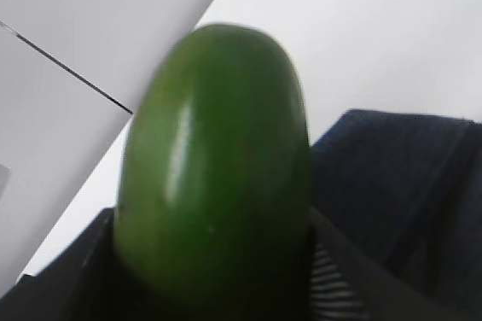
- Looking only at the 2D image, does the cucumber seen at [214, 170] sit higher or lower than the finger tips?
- higher
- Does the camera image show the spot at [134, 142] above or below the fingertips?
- above
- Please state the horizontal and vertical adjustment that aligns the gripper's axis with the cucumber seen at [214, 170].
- right 0.001 m, up 0.034 m
